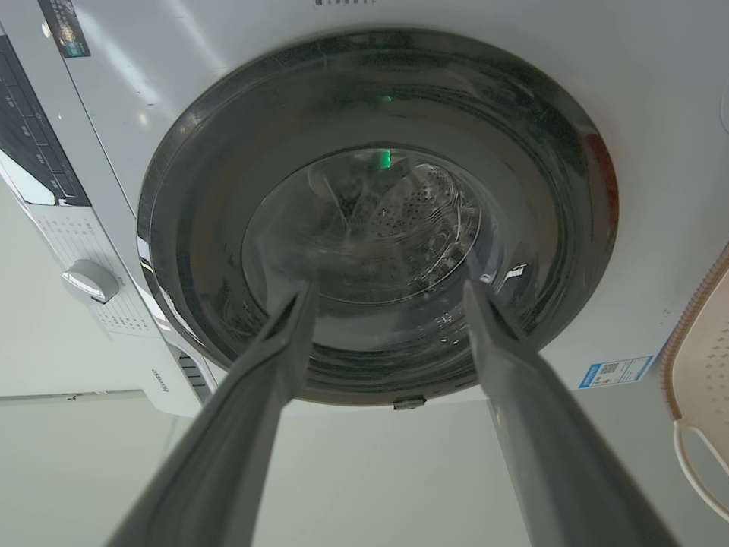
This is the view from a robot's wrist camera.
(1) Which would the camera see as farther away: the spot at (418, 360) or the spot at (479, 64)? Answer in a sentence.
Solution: The spot at (418, 360) is deeper.
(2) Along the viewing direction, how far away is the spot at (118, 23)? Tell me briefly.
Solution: About 29.1 centimeters.
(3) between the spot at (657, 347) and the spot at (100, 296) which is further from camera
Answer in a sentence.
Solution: The spot at (657, 347) is further.
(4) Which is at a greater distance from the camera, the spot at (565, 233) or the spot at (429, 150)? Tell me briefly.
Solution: Probably the spot at (565, 233).
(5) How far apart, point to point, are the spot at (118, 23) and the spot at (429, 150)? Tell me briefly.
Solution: Straight line: 26.3 centimeters.
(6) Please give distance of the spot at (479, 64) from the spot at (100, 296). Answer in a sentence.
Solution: My estimate is 48.7 centimeters.
